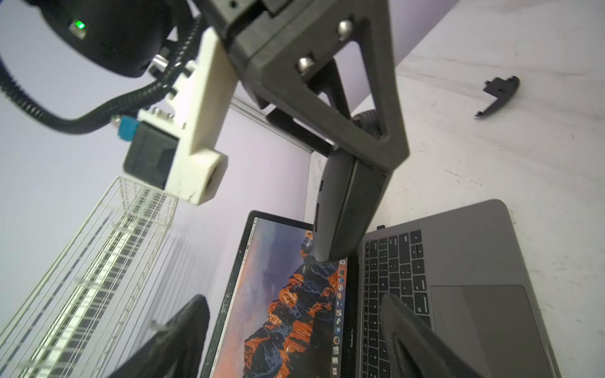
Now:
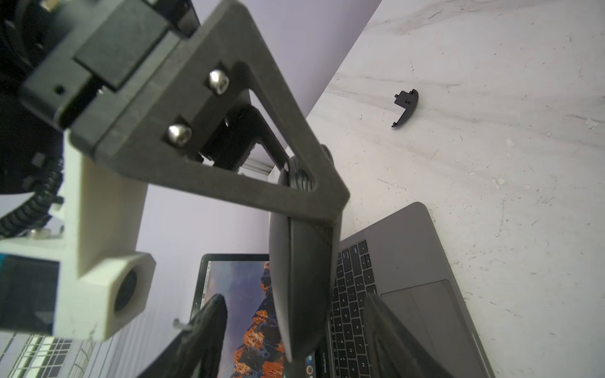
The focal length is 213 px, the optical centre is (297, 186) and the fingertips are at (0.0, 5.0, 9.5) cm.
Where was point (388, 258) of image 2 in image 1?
[447, 252]
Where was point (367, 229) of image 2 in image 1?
[423, 219]
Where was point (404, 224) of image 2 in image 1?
[474, 219]
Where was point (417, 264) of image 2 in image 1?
[483, 263]
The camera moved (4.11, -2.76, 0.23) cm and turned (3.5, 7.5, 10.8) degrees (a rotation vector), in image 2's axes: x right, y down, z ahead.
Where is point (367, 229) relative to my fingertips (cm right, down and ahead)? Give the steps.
Match in image 1: (423, 219)
Lens distortion: small
Corrected for the turn = (423, 219) rotated by (-3.5, -7.5, -10.8) degrees = (394, 209)
Disparity in x = 394 - 367 = 27 px
Pixels from centre = 394 - 297 = 97 px
Depth = (focal length × move right - pixels from centre × move ahead) / disparity = (213 × 4.11 - 97 × 0.23) / 27 = (875.43 - 22.31) / 27 = 853.12 / 27 = 31.6 cm
Right of the camera ≈ 10.4 cm
Down from the camera ≈ 6.0 cm
From the fingertips = (right, down, depth) - fingertips = (10.4, 6.0, 31.6) - (0.0, 5.0, 9.5) = (10.4, 1.0, 22.1) cm
Between the fingers? no
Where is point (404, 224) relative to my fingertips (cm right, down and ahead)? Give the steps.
Match in image 1: (474, 219)
Lens distortion: small
Corrected for the turn = (474, 219) rotated by (-3.5, -7.5, -10.8) degrees = (436, 200)
Disparity in x = 436 - 404 = 32 px
Pixels from centre = 436 - 297 = 139 px
Depth = (focal length × move right - pixels from centre × move ahead) / disparity = (213 × 4.11 - 139 × 0.23) / 32 = (875.43 - 31.97) / 32 = 843.46 / 32 = 26.4 cm
Right of the camera ≈ 13.3 cm
Down from the camera ≈ 4.4 cm
From the fingertips = (right, down, depth) - fingertips = (13.3, 4.4, 26.4) - (0.0, 5.0, 9.5) = (13.3, -0.6, 16.9) cm
Between the fingers? no
